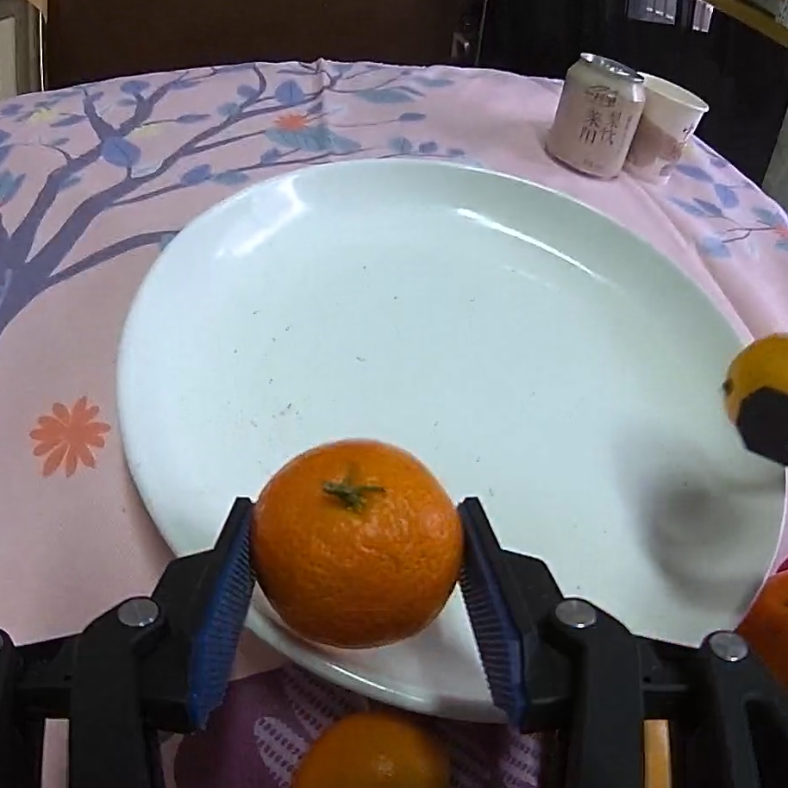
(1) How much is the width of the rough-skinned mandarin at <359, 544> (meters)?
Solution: 0.042 m.
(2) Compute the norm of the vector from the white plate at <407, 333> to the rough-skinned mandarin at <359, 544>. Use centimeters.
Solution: 13.5 cm.
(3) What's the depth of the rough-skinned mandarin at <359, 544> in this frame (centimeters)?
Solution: 9.2 cm.
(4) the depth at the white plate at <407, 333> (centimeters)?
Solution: 21.6 cm.
